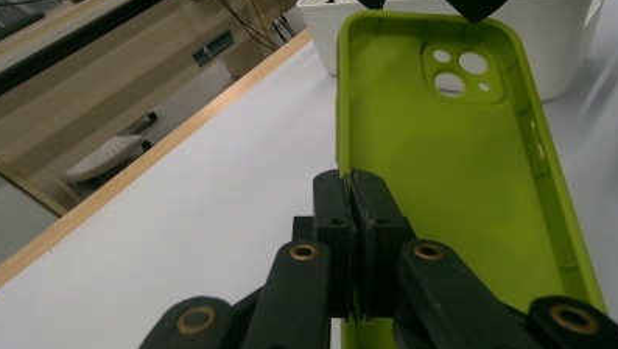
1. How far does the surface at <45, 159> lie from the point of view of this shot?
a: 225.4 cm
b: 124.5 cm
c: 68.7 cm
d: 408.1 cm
b
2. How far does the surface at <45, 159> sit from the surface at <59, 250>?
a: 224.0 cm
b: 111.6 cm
b
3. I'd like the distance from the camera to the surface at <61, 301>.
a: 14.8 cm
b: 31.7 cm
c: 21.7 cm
b
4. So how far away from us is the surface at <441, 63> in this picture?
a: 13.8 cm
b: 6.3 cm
a
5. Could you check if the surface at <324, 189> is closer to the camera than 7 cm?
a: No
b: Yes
a
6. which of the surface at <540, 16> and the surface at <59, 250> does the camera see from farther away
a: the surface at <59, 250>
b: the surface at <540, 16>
a
